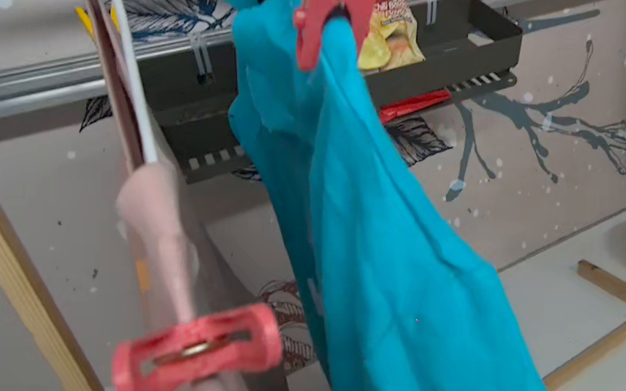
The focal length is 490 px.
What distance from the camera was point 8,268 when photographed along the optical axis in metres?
0.300

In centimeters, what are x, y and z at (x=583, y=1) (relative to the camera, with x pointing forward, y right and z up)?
(74.3, 44.4, 30.1)

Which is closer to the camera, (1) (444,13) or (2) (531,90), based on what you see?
(1) (444,13)

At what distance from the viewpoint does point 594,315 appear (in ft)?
2.075

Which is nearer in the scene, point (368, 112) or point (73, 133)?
point (368, 112)

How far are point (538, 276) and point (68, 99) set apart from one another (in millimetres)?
654

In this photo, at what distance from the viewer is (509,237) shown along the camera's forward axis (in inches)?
32.57

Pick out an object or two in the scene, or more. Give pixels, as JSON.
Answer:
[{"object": "red clothespin", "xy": [197, 357]}]

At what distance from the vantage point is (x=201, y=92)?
0.564 m

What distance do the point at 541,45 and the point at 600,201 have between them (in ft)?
1.061

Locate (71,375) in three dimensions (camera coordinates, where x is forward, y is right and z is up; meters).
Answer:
(0.333, -0.137, -0.101)

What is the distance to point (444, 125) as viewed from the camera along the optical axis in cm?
74.5

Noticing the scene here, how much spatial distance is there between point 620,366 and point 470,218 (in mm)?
320

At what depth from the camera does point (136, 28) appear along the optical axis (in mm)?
587

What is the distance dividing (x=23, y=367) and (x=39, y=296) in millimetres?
402

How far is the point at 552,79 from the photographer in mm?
779

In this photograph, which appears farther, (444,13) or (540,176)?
(540,176)

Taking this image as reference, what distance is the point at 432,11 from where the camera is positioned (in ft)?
1.986
